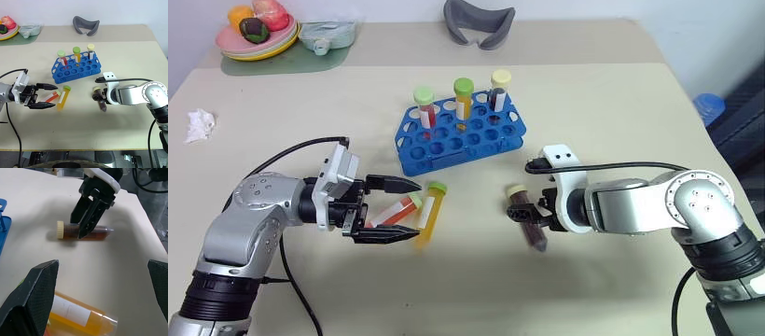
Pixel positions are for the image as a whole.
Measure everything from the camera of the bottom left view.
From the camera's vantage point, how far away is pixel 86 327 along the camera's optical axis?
14.3 centimetres

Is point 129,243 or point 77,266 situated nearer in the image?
point 77,266

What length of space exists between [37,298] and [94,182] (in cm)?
20.0

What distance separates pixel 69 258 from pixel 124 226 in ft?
0.583

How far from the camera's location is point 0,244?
0.231m

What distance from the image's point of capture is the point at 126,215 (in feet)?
1.273

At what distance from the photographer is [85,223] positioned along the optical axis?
23.4cm

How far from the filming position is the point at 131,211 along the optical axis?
41.6cm

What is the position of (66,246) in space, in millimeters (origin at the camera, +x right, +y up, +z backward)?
(-32, 11, -256)

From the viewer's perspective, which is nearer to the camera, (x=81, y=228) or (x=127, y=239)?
(x=81, y=228)

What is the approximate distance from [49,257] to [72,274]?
0.171 feet

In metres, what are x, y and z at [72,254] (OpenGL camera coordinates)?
(-0.021, -0.004, -0.242)

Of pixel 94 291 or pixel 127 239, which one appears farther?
pixel 127 239

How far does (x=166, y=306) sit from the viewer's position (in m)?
0.074

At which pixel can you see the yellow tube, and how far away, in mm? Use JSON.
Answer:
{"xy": [79, 316], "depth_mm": 144}

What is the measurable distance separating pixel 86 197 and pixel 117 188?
61 millimetres

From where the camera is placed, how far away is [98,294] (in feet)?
0.617

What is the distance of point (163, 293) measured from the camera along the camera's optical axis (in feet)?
0.254
